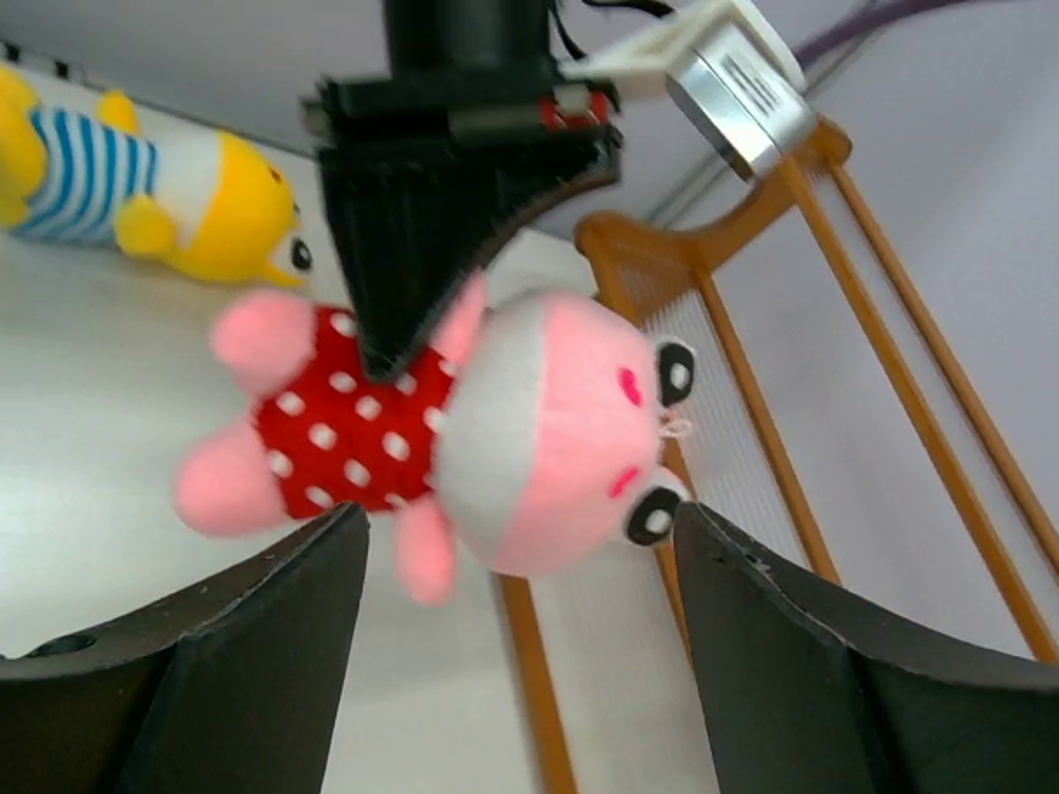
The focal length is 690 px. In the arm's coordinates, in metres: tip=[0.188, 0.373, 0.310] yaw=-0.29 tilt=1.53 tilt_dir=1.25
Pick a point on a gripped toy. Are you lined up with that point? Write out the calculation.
Gripped toy: pixel (515, 440)
Spot straight below the gripper: (180, 754)
Gap right in the picture ≈ 0.032 m
Gap up in the picture ≈ 0.064 m
Picture right, in the arm's axes = (cos(yaw), sin(yaw)) = (cos(-0.29), sin(-0.29)) = (0.958, -0.286)
Picture up, in the arm's axes = (-sin(yaw), cos(yaw)) = (0.286, 0.958)
Move = gap right × picture right + gap up × picture up = 0.032 × (0.958, -0.286) + 0.064 × (0.286, 0.958) = (0.049, 0.052) m
Target = tip + move = (0.188, 0.373) + (0.049, 0.052) = (0.237, 0.425) m
Length of the move = √(0.049² + 0.052²) = 0.071 m
Lined up (within 0.02 m)? 0.071 ≥ 0.02, so no
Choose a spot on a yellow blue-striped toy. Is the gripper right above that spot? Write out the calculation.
Yellow blue-striped toy: pixel (191, 199)
Spot straight below the gripper: (180, 754)
Gap right in the picture ≈ -0.100 m
Gap up in the picture ≈ 0.292 m
Picture right, in the arm's axes = (cos(yaw), sin(yaw)) = (cos(-0.29), sin(-0.29)) = (0.958, -0.286)
Picture up, in the arm's axes = (-sin(yaw), cos(yaw)) = (0.286, 0.958)
Move = gap right × picture right + gap up × picture up = -0.100 × (0.958, -0.286) + 0.292 × (0.286, 0.958) = (-0.012, 0.308) m
Target = tip + move = (0.188, 0.373) + (-0.012, 0.308) = (0.176, 0.681) m
Length of the move = √((-0.012)² + 0.308²) = 0.308 m
Lined up (within 0.02 m)? 0.308 ≥ 0.02, so no
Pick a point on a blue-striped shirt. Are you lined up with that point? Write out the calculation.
Blue-striped shirt: pixel (102, 164)
Spot straight below the gripper: (180, 754)
Gap right in the picture ≈ -0.148 m
Gap up in the picture ≈ 0.286 m
Picture right, in the arm's axes = (cos(yaw), sin(yaw)) = (cos(-0.29), sin(-0.29)) = (0.958, -0.286)
Picture up, in the arm's axes = (-sin(yaw), cos(yaw)) = (0.286, 0.958)
Move = gap right × picture right + gap up × picture up = -0.148 × (0.958, -0.286) + 0.286 × (0.286, 0.958) = (-0.060, 0.316) m
Target = tip + move = (0.188, 0.373) + (-0.060, 0.316) = (0.128, 0.689) m
Length of the move = √((-0.060)² + 0.316²) = 0.322 m
Lined up (within 0.02 m)? 0.322 ≥ 0.02, so no
